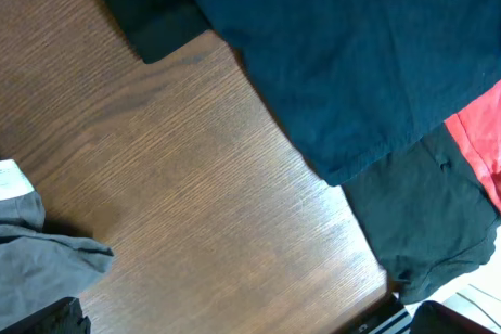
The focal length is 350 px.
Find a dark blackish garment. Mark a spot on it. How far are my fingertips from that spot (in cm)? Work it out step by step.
Where the fingertips would meet: at (246, 317), depth ≈ 9.5 cm
Dark blackish garment: at (427, 216), depth ≈ 34.0 cm
Forward = object depth − fingertip depth = 34.0 − 9.5 = 24.5 cm
Right of the fingertips ≈ 17.5 cm
Down from the fingertips ≈ -0.8 cm
Total distance = √(forward² + right² + down²) = √(24.5² + 17.5² + (-0.8)²) = 30.1 cm
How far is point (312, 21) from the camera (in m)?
0.242
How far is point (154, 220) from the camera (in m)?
0.292
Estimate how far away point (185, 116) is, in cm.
26.6
